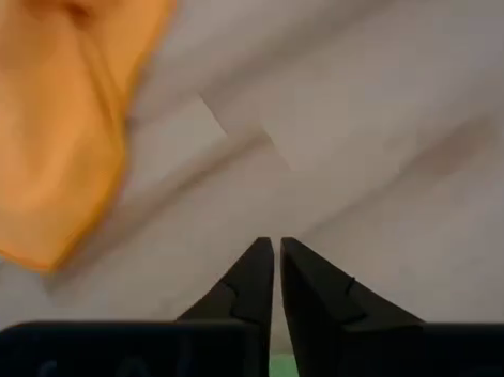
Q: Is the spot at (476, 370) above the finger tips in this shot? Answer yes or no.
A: No.
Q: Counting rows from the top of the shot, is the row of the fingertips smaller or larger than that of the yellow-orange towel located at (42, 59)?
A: Larger.
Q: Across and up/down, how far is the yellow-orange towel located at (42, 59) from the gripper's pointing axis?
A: Left 0.159 m, then up 0.063 m.
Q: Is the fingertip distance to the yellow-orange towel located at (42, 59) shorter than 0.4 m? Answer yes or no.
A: Yes.
